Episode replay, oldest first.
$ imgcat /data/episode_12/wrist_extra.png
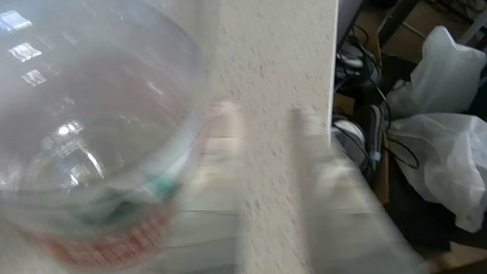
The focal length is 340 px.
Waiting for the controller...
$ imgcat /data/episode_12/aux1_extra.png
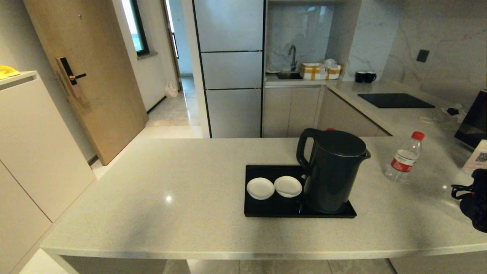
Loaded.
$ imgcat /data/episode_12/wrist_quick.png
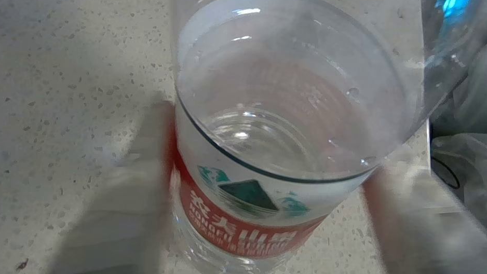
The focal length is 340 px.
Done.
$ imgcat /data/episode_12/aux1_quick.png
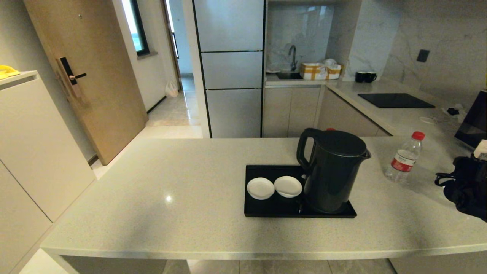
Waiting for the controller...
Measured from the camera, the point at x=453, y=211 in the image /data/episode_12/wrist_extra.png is 83.7 centimetres away.
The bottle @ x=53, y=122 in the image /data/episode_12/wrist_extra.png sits 18.4 centimetres from the camera.
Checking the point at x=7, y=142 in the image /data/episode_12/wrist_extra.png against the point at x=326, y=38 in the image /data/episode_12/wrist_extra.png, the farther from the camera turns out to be the point at x=326, y=38 in the image /data/episode_12/wrist_extra.png.
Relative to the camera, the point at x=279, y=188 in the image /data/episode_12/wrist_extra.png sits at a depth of 19.5 centimetres.
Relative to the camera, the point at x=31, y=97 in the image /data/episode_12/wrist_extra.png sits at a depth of 18.6 centimetres.
